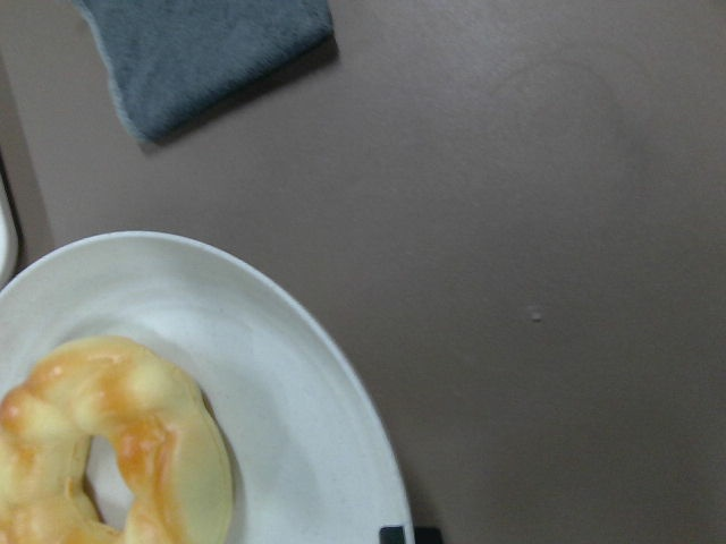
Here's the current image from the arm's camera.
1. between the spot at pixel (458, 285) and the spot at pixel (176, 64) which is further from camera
the spot at pixel (176, 64)
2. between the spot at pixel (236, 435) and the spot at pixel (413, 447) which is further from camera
the spot at pixel (413, 447)
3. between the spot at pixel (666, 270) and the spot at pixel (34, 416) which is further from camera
the spot at pixel (666, 270)
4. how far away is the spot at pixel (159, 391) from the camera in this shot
0.169 m
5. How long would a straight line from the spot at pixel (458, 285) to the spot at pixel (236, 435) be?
0.109 m
